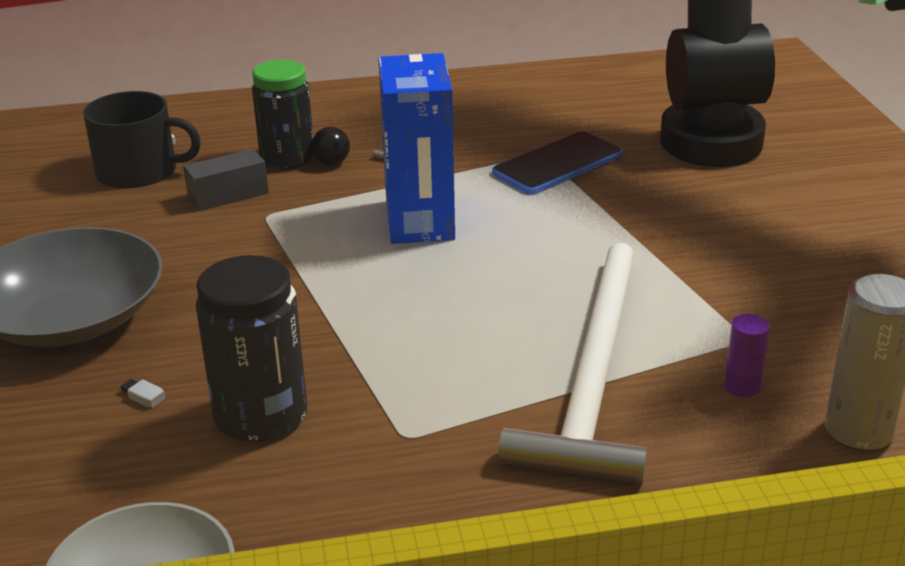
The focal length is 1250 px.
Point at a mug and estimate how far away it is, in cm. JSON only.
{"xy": [136, 142], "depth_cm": 133.0}
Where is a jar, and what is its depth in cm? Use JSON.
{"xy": [283, 114], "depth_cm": 134.4}
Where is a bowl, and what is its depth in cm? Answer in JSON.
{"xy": [73, 284], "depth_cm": 118.4}
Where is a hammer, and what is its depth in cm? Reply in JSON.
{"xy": [586, 397], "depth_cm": 98.8}
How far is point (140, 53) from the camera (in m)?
3.729
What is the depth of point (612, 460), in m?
0.929
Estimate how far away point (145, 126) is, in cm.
132.6
